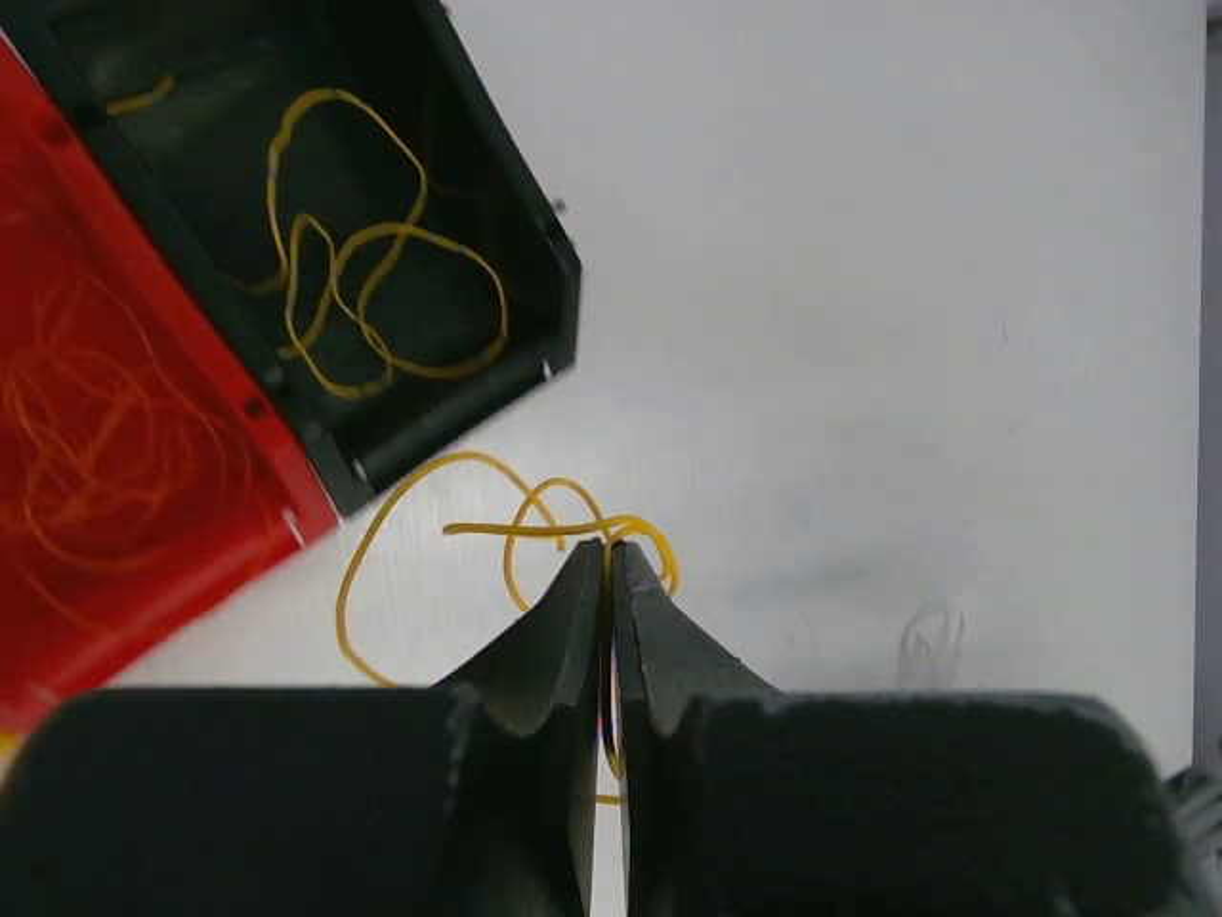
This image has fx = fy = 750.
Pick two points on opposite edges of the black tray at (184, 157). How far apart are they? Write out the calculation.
Real size ≈ 12.0 cm
Edge pixels: (171, 264), (467, 57)
Size in pixels = √((467 - 171)² + (264 - 57)²) = 361 px
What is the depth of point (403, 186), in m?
0.321
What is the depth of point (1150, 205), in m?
0.623
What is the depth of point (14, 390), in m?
0.247
